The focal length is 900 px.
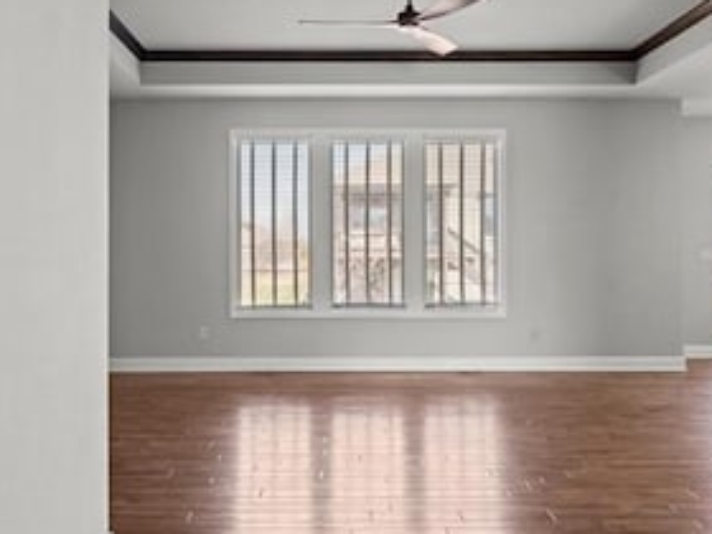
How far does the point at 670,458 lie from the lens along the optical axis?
500 cm

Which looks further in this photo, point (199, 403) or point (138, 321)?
point (138, 321)

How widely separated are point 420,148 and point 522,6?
229 centimetres

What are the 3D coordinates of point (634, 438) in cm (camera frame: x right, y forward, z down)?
(166, 552, 102)

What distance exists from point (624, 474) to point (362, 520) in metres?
1.57

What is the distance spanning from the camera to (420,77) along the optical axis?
7.78 metres

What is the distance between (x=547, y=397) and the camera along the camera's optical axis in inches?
274

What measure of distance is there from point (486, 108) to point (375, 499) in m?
5.20

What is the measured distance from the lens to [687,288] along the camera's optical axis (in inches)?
387

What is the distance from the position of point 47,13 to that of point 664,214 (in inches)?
284

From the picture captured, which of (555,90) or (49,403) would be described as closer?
(49,403)

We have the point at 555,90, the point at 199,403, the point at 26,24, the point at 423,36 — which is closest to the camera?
the point at 26,24

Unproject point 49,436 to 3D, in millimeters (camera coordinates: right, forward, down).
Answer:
(-872, 2520, 480)

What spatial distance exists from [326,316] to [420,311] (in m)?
0.88

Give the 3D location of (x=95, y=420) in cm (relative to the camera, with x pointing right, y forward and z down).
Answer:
(-89, 304, 53)

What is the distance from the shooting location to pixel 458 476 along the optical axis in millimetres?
4552

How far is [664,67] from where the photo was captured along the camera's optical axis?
7.31 m

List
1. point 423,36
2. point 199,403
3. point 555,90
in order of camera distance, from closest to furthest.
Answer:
point 423,36, point 199,403, point 555,90

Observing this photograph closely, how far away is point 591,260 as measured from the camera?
8.59 m

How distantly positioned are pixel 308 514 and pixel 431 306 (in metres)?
4.78

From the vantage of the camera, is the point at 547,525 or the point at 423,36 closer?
the point at 547,525

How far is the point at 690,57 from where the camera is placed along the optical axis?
6851 mm

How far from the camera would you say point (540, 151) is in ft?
27.9
